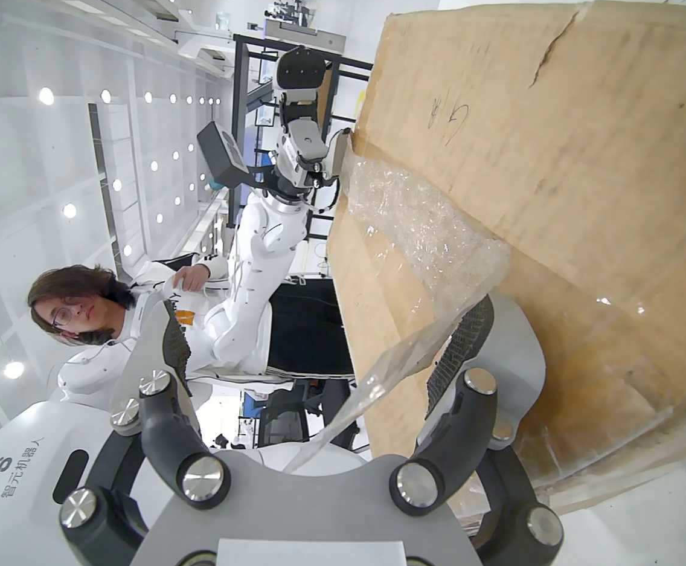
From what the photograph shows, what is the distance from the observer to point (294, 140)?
0.32m

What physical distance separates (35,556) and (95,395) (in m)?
0.26

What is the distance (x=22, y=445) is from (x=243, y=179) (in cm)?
43.1

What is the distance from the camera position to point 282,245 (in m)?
0.47

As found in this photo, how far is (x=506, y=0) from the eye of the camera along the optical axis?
312 millimetres

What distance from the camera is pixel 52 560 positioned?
0.24 metres

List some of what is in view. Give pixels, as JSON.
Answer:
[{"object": "clear tape", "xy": [426, 246]}]

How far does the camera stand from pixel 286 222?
426 millimetres

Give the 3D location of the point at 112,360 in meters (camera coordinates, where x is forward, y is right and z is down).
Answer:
(0.494, -0.431, 0.146)

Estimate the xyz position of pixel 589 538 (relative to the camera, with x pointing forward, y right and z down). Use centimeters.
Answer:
(20.1, 18.6, 19.1)

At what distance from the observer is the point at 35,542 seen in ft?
0.80

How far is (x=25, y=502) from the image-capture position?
25.9 centimetres

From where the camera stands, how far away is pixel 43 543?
248mm
